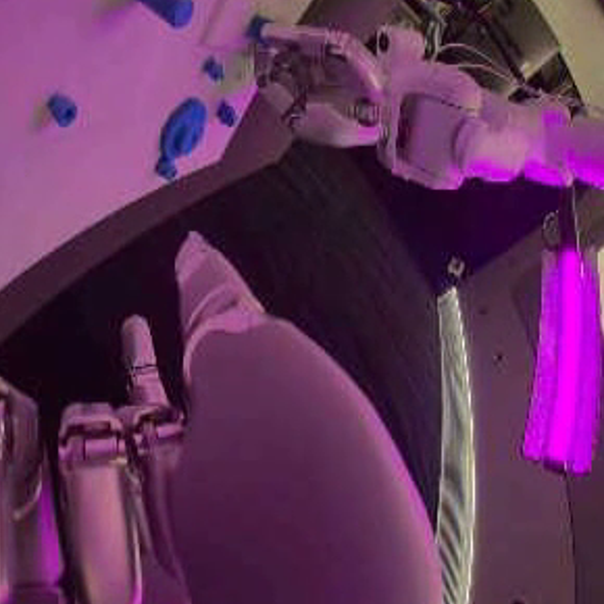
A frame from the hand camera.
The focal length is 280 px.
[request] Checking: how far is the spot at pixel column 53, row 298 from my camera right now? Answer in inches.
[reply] Its depth is about 9.6 inches.
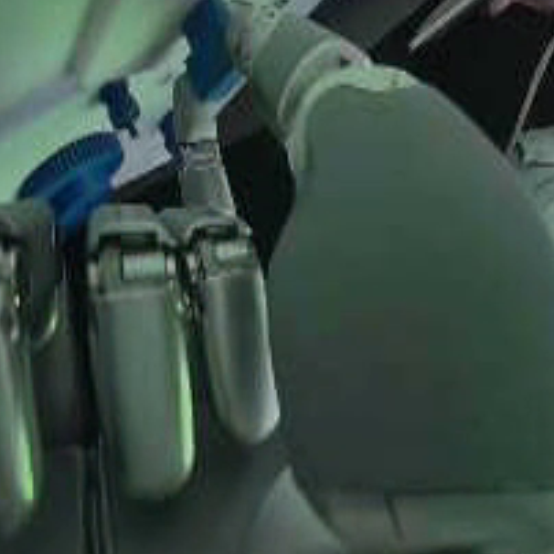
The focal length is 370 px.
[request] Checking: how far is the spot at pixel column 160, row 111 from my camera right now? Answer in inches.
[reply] Its depth is about 8.1 inches.
